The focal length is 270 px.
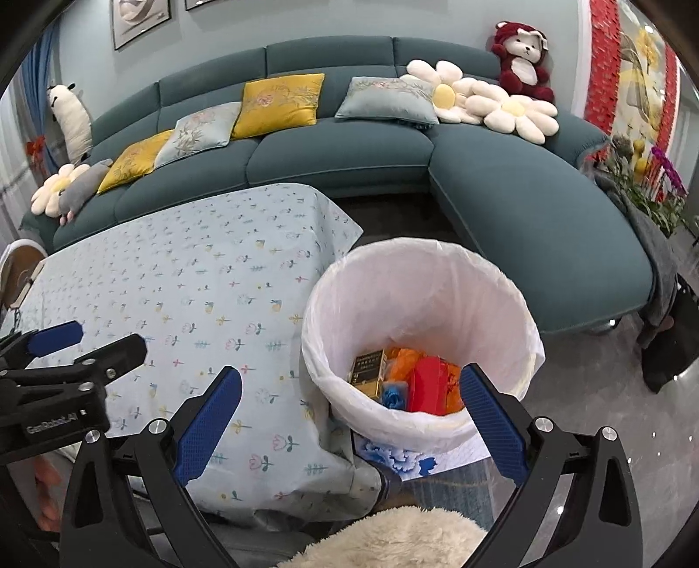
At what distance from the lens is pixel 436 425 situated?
18.7 cm

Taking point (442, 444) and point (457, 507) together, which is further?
point (457, 507)

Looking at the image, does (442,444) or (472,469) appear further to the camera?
(472,469)

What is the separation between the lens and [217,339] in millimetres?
287

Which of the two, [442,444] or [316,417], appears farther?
[316,417]

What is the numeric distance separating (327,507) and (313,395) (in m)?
0.200

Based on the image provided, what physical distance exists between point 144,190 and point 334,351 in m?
1.117

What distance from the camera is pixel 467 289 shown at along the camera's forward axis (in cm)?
34.8

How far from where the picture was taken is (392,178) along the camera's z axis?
0.938 meters

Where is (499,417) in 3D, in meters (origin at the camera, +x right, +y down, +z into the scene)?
(0.050, 0.042, 0.075)

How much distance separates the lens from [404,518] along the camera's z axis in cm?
13.6

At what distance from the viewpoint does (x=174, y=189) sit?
848 mm

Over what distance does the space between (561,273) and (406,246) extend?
13.75 inches

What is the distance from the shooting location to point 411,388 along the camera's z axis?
34.7 cm

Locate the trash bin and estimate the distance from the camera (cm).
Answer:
(419, 280), 37.4 cm

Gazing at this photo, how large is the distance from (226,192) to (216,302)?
29.41 inches

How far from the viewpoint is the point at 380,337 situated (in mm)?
459

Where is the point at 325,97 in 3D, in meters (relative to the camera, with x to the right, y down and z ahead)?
(-0.131, -0.984, 1.096)

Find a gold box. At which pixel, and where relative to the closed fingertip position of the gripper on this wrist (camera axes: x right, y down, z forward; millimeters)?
(369, 372), offset (25, 78, 259)
